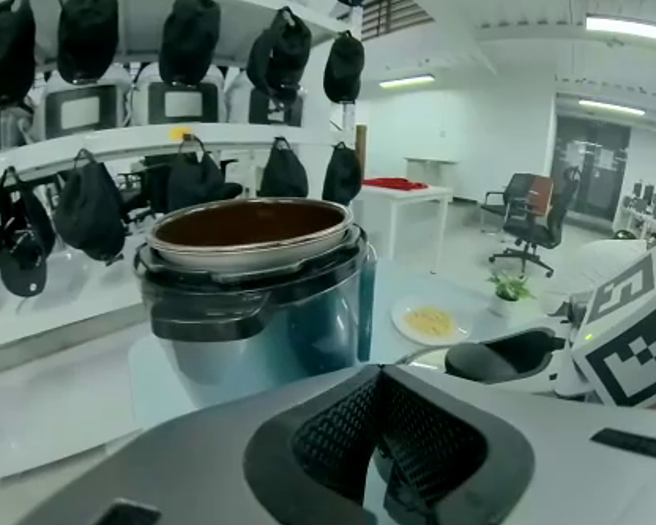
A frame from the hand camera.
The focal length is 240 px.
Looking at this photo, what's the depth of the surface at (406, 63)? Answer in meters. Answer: 3.351m
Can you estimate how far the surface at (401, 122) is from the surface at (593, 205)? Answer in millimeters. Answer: 4142mm
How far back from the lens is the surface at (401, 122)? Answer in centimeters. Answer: 403.1cm
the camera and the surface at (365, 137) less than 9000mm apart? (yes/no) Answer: yes
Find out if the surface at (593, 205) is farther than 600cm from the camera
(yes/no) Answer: no
